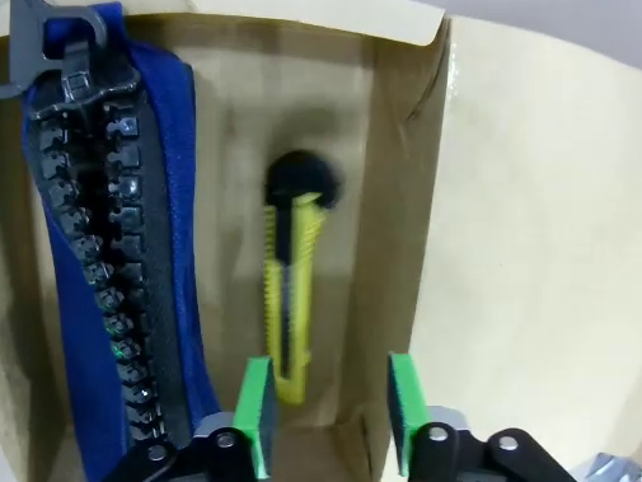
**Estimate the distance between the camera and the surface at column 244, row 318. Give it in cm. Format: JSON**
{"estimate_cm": 25.4}

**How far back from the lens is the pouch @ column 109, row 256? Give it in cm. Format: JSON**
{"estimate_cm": 11.9}

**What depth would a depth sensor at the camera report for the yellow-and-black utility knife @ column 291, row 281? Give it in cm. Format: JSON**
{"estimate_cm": 22.4}

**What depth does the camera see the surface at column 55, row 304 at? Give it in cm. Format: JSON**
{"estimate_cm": 22.8}

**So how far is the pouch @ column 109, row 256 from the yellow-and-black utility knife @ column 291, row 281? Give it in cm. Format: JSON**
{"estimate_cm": 11.5}

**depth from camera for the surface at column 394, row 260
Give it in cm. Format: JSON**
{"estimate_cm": 19.7}

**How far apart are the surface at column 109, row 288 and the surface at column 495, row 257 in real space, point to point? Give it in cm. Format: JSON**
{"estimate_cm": 13.8}

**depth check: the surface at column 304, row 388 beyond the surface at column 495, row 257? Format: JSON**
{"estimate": true}

